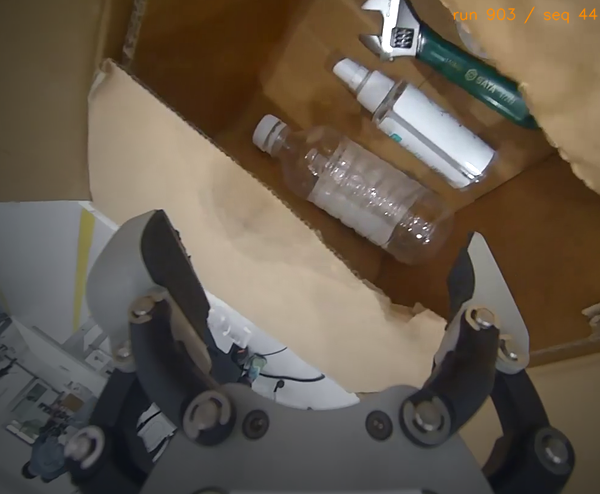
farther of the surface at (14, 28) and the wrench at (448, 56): the wrench at (448, 56)
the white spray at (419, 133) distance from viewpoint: 21 cm
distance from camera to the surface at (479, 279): 9 cm
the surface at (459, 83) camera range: 19 cm
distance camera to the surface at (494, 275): 9 cm
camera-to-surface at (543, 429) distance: 6 cm
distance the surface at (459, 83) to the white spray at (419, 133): 4 cm
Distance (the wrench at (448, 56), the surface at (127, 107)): 21 cm
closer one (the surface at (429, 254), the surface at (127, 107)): the surface at (127, 107)
